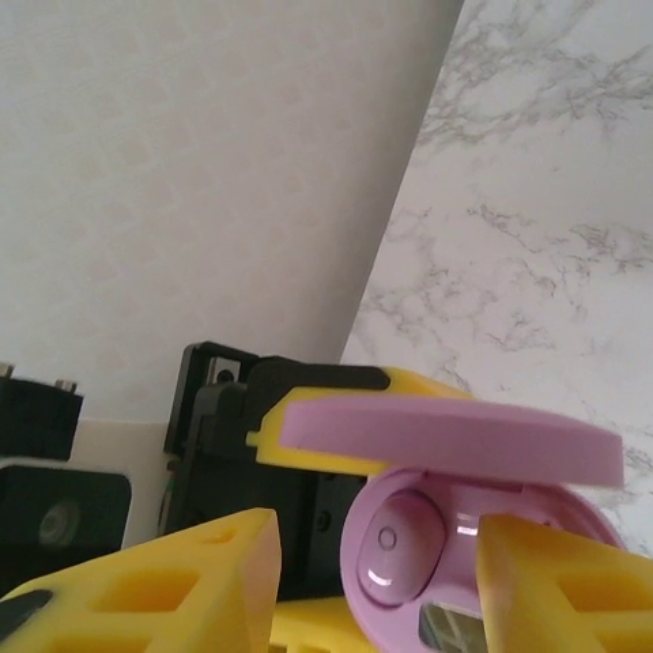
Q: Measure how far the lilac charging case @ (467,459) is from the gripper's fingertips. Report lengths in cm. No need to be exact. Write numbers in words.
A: three centimetres
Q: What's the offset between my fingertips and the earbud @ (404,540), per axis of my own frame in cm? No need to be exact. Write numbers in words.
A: right: one centimetre, down: one centimetre and forward: one centimetre
